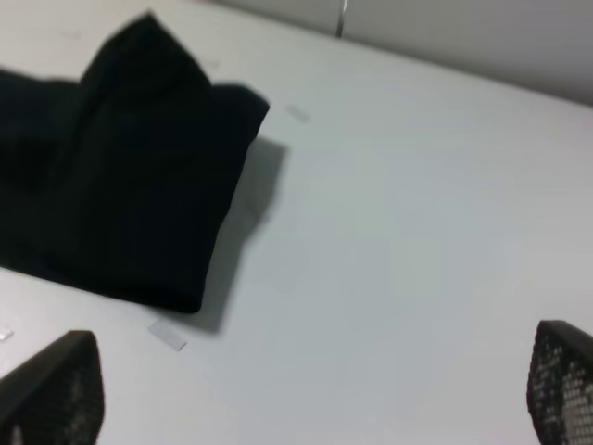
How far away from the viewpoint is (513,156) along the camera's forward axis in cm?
61.0

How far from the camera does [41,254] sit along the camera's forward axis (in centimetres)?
43.4

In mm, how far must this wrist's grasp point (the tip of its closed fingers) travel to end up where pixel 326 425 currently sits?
294

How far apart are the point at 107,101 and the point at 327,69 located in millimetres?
323

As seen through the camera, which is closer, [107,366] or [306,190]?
[107,366]

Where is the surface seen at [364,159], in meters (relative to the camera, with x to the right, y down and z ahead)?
(0.068, -0.065, 0.576)

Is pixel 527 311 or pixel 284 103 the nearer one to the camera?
pixel 527 311

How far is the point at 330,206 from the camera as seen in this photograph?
52.8 cm

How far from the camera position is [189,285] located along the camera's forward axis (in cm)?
41.1

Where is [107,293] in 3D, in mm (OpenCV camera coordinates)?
(-146, 53, 432)

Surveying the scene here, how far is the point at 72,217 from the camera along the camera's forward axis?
1.355 ft

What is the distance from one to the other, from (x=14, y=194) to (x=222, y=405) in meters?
0.227

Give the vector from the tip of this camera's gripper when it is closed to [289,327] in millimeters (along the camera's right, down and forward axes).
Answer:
(-9, 51, 318)

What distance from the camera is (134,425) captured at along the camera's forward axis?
14.80 inches

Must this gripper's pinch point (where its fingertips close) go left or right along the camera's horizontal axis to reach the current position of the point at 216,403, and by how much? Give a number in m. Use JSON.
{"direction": "left", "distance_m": 0.059}

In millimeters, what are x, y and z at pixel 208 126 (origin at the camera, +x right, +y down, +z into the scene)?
(-71, -77, 450)

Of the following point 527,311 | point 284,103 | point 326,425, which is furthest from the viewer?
point 284,103

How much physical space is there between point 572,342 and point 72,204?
376 millimetres

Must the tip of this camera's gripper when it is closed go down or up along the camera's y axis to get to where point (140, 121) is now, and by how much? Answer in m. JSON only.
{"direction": "up", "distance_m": 0.105}

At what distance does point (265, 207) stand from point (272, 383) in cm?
17.1

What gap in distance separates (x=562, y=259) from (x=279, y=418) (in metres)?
0.304

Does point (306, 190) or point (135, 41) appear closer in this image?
point (135, 41)

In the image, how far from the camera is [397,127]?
61.7 centimetres

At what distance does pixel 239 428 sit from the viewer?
38.3cm

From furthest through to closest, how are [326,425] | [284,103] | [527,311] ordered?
1. [284,103]
2. [527,311]
3. [326,425]

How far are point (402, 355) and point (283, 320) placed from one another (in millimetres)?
95

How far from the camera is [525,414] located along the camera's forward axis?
416 mm
